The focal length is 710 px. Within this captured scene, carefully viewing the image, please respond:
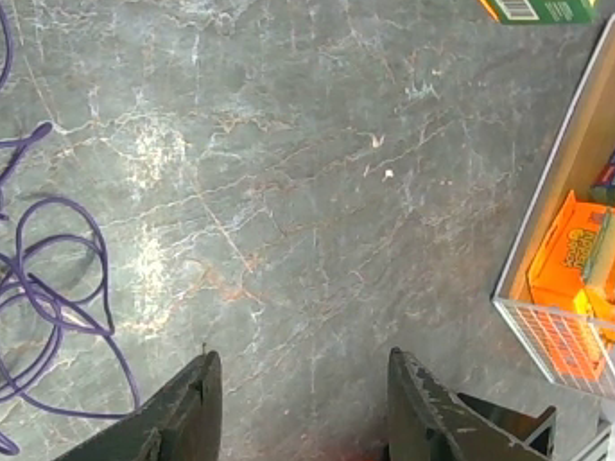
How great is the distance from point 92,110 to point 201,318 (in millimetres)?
112

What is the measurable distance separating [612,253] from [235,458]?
1.190ft

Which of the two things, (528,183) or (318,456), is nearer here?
(318,456)

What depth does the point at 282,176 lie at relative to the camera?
363 mm

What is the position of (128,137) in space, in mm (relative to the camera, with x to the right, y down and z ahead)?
(-73, -38, 291)

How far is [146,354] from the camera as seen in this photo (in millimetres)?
315

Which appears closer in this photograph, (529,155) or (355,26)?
(355,26)

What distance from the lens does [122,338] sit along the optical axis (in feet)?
1.00

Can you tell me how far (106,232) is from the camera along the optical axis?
29.0 centimetres

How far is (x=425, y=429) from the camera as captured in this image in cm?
9.7

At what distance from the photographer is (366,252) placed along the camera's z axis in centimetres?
42.9

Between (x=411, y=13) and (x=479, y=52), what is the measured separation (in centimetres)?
8.8

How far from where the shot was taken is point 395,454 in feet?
0.41

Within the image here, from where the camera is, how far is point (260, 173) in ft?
1.15

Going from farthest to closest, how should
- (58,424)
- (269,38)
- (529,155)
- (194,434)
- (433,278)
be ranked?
(529,155) → (433,278) → (269,38) → (58,424) → (194,434)

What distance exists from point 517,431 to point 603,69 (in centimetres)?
34.4

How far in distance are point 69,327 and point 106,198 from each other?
55 mm

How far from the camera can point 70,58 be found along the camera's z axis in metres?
0.27

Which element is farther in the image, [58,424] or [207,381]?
[58,424]

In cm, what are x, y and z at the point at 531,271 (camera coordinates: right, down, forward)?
(18.8, 3.5, 58.6)

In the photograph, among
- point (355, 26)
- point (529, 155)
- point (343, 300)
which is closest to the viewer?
point (355, 26)

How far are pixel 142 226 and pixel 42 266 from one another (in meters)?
0.05

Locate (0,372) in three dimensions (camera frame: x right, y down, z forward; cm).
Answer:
(-11.7, 5.4, 26.4)
